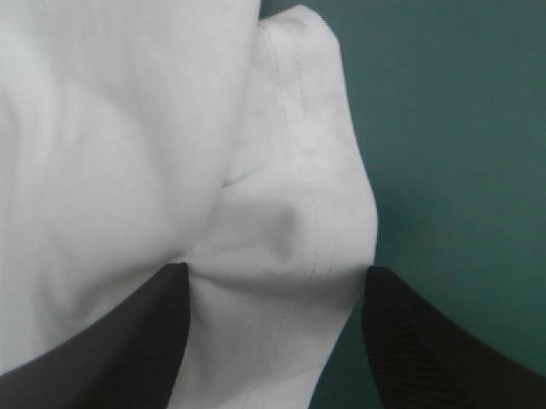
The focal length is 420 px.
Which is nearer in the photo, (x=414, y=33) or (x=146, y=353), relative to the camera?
(x=146, y=353)

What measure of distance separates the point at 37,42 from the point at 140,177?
51mm

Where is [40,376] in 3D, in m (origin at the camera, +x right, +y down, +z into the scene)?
(-0.036, 0.030, 0.067)

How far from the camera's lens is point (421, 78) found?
5.25 inches

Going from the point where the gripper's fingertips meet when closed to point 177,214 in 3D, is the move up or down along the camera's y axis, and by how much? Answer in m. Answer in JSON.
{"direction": "up", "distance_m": 0.024}

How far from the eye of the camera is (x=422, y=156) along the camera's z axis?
138 mm

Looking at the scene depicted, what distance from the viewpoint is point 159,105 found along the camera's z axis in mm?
116

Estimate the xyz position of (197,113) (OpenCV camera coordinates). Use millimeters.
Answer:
(-20, -19, 115)

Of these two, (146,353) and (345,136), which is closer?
(146,353)

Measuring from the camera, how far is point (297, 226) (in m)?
0.119

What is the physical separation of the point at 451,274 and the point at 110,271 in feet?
0.363

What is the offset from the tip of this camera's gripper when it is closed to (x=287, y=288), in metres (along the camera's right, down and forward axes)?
(0.003, -0.002, 0.001)

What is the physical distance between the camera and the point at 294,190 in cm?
12.4

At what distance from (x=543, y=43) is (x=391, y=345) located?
0.105 metres

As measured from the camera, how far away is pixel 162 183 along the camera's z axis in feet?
0.392

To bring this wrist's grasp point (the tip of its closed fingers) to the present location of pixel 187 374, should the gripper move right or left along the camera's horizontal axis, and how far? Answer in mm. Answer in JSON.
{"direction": "left", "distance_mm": 28}

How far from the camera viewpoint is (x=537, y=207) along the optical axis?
0.464 ft

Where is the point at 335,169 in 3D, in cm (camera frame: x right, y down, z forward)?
(2.0, -0.5, 13.0)

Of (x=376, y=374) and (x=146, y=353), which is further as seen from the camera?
(x=376, y=374)

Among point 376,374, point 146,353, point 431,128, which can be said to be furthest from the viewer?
point 431,128

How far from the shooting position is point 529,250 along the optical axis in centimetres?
14.4

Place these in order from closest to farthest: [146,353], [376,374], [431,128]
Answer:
[146,353] → [376,374] → [431,128]

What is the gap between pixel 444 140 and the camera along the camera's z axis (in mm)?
137

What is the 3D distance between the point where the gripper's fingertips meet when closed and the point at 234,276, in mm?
14

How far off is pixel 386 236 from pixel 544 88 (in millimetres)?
68

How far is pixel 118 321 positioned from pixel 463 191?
112mm

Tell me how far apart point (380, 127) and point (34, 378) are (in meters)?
0.111
